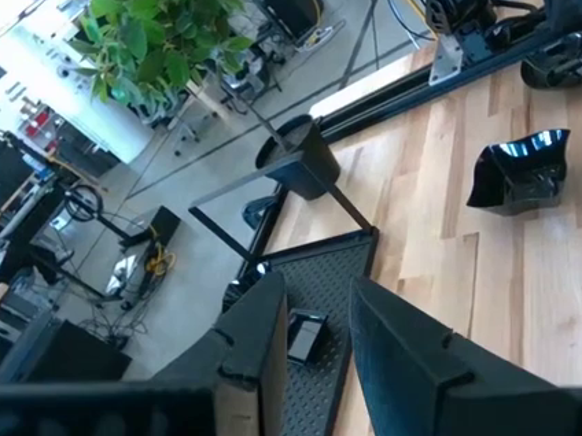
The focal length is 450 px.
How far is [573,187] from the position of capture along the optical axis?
0.418 m

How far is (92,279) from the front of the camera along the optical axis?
371.6cm

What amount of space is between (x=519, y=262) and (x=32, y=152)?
10.977 feet

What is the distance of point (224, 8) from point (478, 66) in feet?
1.155

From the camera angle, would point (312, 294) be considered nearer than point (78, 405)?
No

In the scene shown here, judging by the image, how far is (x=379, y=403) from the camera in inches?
3.32

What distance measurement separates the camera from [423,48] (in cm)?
78.8

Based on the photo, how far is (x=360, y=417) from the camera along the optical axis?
417 mm

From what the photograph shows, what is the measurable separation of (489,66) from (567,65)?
12.5 centimetres

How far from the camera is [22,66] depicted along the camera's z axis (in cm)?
436.9

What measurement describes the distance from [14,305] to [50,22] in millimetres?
3066

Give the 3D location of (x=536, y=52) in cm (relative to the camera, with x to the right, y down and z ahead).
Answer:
(30.0, -20.3, 54.8)

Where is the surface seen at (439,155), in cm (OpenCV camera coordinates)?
(19.2, -8.1, 58.0)

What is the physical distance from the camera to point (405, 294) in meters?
0.474

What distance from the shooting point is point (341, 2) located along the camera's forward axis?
4498mm

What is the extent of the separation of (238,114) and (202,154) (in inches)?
21.32

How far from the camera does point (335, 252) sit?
0.592 metres

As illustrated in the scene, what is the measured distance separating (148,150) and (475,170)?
5.494 m

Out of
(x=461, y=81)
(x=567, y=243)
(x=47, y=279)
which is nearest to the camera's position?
(x=567, y=243)

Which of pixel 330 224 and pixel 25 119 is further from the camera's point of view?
pixel 25 119

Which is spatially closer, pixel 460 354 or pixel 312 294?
pixel 460 354

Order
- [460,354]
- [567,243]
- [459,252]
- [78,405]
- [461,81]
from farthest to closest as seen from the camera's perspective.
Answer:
[461,81]
[459,252]
[567,243]
[460,354]
[78,405]

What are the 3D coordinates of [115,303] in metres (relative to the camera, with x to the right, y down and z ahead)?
(-1.332, 0.653, 3.340)
